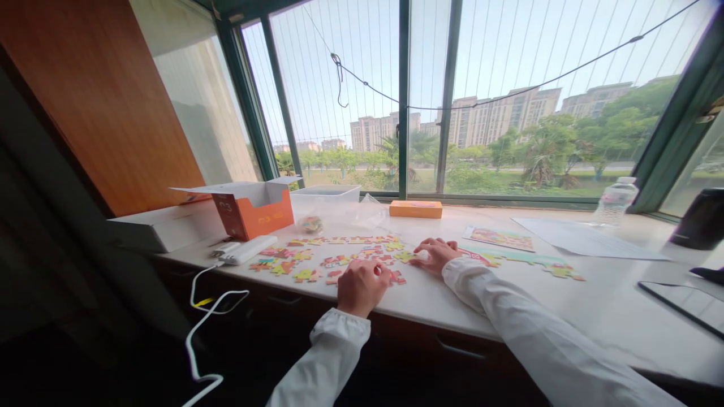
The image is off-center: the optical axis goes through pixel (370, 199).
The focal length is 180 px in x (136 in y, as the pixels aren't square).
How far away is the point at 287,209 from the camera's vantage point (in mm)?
744

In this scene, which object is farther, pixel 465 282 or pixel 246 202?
pixel 246 202

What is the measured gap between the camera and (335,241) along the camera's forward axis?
23.34 inches

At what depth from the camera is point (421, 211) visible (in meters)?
0.769

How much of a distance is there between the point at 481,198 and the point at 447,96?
66.7 centimetres

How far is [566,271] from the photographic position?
40.5cm

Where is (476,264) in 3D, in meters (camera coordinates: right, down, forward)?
(0.204, 0.165, 0.345)

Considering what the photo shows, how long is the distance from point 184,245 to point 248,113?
0.999 metres

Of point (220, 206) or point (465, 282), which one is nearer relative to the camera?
point (465, 282)

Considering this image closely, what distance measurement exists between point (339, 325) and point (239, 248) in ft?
1.479

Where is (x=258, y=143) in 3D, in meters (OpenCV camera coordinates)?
(-0.712, -0.477, 1.135)

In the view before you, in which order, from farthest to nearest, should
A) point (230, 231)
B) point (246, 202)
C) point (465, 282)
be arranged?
point (230, 231), point (246, 202), point (465, 282)

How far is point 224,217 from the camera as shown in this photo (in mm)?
624

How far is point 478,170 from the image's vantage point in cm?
537.1

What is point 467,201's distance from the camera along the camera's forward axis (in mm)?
949

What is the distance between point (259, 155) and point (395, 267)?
122.8 centimetres

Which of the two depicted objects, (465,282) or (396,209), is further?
(396,209)

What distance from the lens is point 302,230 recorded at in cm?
69.4

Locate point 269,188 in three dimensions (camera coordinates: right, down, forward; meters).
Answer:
(-0.429, -0.066, 0.756)

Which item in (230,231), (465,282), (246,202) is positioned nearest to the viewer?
(465,282)

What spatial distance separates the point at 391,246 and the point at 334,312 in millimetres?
275

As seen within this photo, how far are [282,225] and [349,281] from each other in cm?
52.5

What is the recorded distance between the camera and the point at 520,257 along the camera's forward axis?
45.9 centimetres
